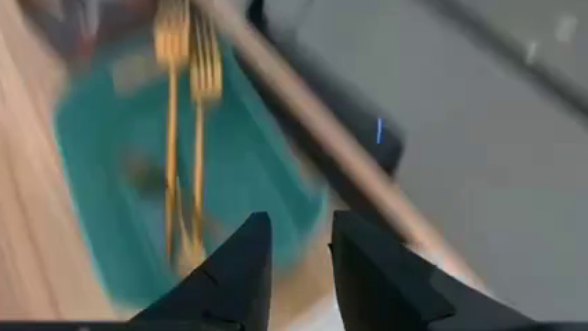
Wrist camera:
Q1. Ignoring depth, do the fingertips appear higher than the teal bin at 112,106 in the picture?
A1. no

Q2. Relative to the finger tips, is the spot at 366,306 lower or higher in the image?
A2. lower

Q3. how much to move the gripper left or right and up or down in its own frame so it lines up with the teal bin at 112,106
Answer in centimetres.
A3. 13.3 to the left / 3.7 down

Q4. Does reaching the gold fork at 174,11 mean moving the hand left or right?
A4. left

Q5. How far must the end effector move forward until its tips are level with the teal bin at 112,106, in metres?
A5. 0.252

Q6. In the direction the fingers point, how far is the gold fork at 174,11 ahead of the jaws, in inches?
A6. 11.2

